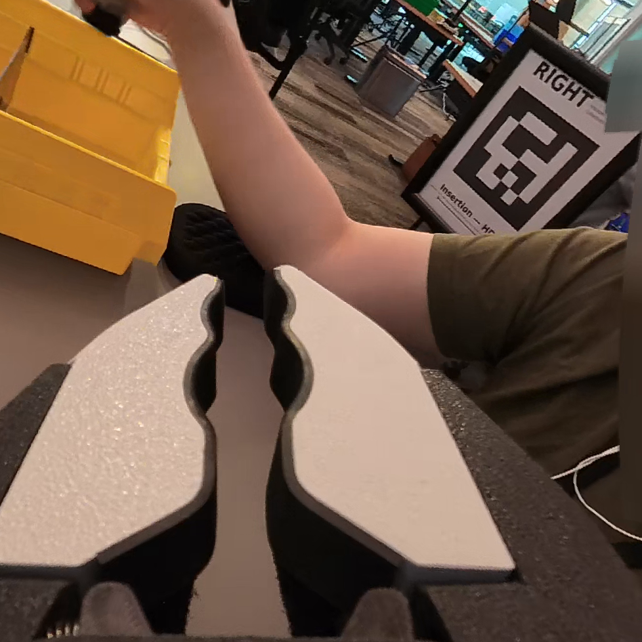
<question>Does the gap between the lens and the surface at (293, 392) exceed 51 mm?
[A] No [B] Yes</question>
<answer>[B] Yes</answer>
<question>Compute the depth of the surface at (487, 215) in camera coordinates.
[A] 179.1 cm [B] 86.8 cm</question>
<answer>[B] 86.8 cm</answer>
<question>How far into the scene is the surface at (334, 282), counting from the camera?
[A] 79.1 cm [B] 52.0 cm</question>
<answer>[B] 52.0 cm</answer>
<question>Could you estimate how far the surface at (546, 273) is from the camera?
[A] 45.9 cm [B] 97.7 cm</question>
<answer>[A] 45.9 cm</answer>
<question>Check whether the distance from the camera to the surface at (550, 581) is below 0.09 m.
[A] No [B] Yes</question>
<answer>[B] Yes</answer>
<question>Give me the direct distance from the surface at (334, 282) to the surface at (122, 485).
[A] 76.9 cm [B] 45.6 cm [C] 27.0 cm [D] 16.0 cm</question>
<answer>[B] 45.6 cm</answer>
